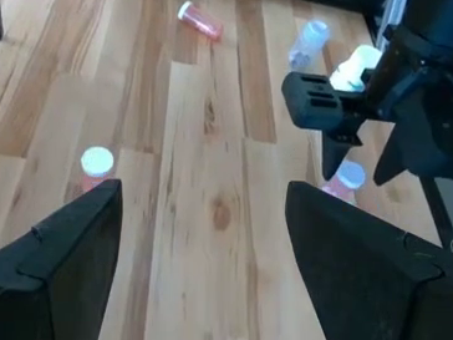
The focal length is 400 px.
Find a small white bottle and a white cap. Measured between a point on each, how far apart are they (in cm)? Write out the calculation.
Small white bottle: pixel (315, 34), depth: about 51.2 cm
White cap: pixel (96, 157), depth: about 33.6 cm
Offset across the image: about 28.4 cm
Depth offset = 51.2 - 33.6 = 17.6 cm
Straight-line distance = sqrt(offset across the image^2 + depth offset^2) = sqrt(28.4^2 + 17.6^2) = 33.4 cm
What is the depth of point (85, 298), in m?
0.075
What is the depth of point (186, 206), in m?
0.395
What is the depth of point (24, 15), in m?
0.499
